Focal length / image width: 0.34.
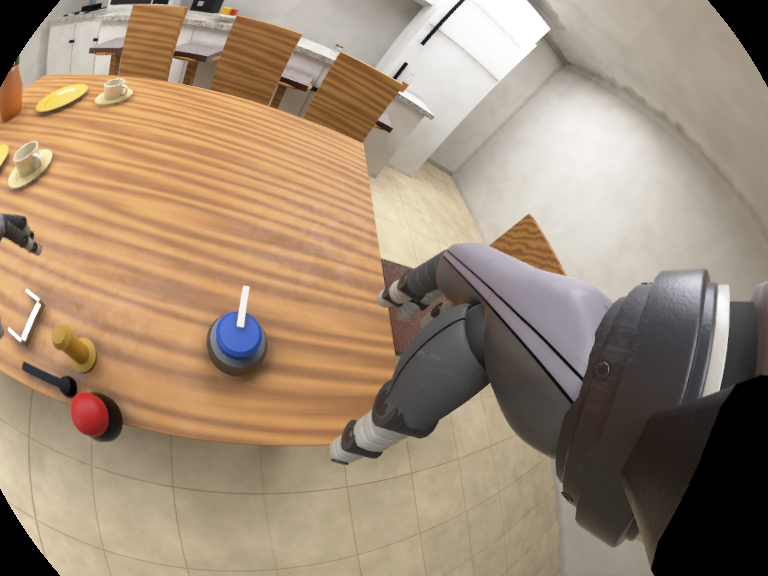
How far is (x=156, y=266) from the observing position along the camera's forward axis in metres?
0.366

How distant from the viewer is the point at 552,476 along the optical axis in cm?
182.0

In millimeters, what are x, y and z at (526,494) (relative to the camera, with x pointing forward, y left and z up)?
(1525, -1239, -1796)

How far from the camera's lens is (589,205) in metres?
2.175

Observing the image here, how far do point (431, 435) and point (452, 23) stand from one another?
345.2cm

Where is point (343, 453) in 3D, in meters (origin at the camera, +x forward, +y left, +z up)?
(0.111, 0.020, -0.083)

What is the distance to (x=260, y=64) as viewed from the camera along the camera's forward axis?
41.07 inches

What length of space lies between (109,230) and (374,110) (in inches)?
61.23

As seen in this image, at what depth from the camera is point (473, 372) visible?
72 mm

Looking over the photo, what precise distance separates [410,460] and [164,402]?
53.07 inches

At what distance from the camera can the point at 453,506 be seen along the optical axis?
3.903 ft

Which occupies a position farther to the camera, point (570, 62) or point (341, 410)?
point (570, 62)

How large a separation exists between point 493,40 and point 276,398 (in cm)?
324.6

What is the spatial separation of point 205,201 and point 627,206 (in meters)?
3.276

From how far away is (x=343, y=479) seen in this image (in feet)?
3.313

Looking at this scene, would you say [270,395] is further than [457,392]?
Yes

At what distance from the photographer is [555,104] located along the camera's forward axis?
2.539 metres

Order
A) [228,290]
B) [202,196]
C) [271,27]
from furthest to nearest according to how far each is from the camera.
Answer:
[271,27] → [202,196] → [228,290]

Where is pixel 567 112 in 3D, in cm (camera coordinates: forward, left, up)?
(238.2, -252.5, 241.5)

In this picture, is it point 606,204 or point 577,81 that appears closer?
point 606,204

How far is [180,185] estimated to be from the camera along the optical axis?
0.470 m

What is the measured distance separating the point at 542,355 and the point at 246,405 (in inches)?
17.56

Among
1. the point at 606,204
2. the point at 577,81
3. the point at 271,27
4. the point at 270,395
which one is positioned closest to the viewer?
the point at 270,395
